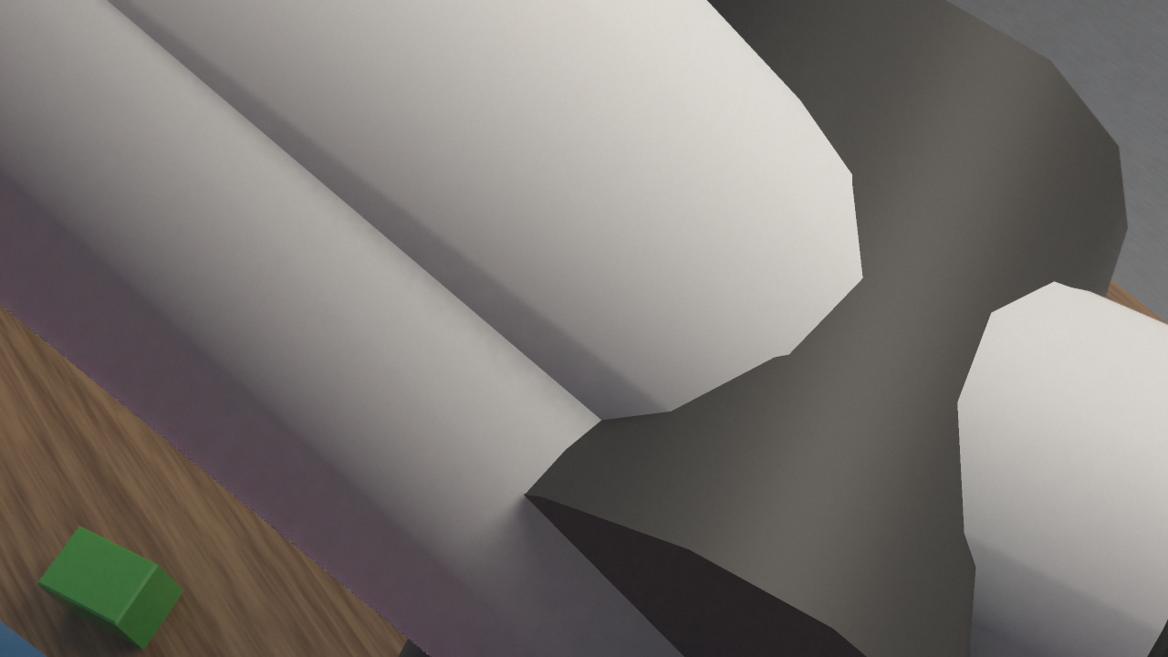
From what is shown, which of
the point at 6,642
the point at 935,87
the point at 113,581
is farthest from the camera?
the point at 113,581

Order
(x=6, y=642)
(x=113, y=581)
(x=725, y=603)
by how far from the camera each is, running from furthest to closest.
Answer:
(x=113, y=581) > (x=6, y=642) > (x=725, y=603)

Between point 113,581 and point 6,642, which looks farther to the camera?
point 113,581

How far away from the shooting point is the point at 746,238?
0.195 metres

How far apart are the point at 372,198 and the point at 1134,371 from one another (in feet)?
0.385

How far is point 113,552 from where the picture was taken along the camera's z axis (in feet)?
1.587

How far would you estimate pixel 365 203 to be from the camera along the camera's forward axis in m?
0.168

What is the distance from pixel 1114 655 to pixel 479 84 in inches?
4.76

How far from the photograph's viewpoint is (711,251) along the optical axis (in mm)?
191

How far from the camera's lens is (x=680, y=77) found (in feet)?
0.609

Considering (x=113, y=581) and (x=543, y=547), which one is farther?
(x=113, y=581)

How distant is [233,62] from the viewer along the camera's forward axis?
0.501ft

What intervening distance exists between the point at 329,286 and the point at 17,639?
1.082ft

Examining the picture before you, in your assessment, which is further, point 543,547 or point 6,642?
point 6,642

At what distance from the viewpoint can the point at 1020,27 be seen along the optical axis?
1.747 metres

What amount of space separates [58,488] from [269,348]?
39.2 centimetres

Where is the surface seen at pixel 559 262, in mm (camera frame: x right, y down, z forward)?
(-3, -8, 181)

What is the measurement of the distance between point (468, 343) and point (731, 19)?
92 mm

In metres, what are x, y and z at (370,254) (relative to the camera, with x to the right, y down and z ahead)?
(-0.026, -0.009, 0.172)

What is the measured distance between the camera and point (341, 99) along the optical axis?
15.9 centimetres

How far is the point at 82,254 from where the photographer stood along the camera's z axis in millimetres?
162

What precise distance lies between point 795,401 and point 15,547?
402mm

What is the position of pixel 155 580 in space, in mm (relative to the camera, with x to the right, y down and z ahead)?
(-144, 85, 481)
